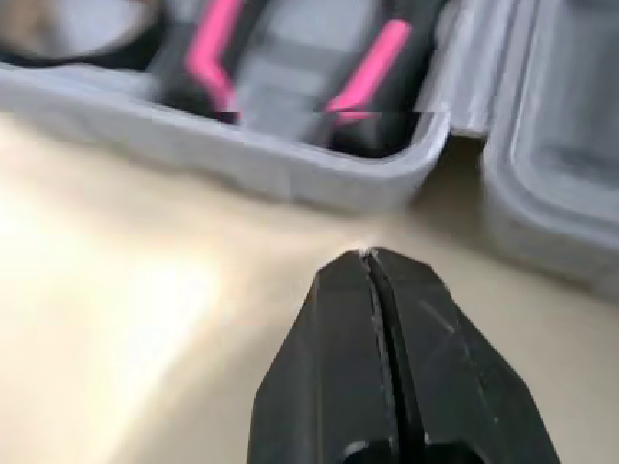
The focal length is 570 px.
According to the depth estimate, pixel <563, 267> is 4 in from the camera.
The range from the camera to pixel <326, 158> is 4 in.
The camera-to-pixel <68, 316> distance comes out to 4 in.
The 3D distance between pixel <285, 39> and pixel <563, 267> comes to 3 in.
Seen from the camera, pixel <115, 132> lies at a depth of 4 in.
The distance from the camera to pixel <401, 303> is 3 in.
